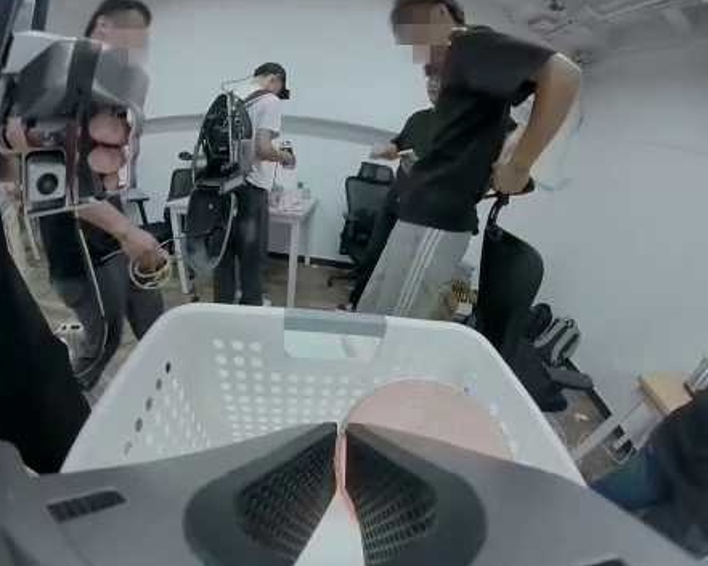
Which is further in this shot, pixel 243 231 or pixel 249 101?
pixel 243 231

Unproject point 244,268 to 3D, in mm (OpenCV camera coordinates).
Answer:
(-731, -104, 1542)

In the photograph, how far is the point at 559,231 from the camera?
2.219 metres

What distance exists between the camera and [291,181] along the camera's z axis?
227.0 cm

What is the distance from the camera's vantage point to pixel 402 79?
182.8cm

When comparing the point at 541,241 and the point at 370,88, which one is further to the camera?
the point at 541,241

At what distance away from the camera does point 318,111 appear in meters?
1.941

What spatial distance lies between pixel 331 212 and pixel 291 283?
3.259 feet

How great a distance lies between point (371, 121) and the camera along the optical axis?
6.567 feet

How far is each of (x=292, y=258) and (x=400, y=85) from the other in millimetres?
1818

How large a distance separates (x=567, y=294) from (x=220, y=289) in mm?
3122

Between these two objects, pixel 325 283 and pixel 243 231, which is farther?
pixel 325 283

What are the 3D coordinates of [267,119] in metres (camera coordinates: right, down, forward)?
(-0.443, -0.865, 1.109)

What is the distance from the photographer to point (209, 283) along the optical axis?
1.976 metres

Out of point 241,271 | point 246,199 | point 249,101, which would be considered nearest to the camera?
point 249,101

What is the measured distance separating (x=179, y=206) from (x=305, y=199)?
108.0 cm

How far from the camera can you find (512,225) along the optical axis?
8.368 feet

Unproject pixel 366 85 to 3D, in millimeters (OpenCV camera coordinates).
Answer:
(124, -1755, 1851)

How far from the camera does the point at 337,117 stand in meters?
1.975

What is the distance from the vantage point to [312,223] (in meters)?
2.494

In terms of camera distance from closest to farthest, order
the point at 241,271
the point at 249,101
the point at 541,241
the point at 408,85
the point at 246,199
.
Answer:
the point at 249,101 < the point at 246,199 < the point at 241,271 < the point at 408,85 < the point at 541,241

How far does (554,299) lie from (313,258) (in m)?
2.666

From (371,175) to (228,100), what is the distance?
1.370 metres
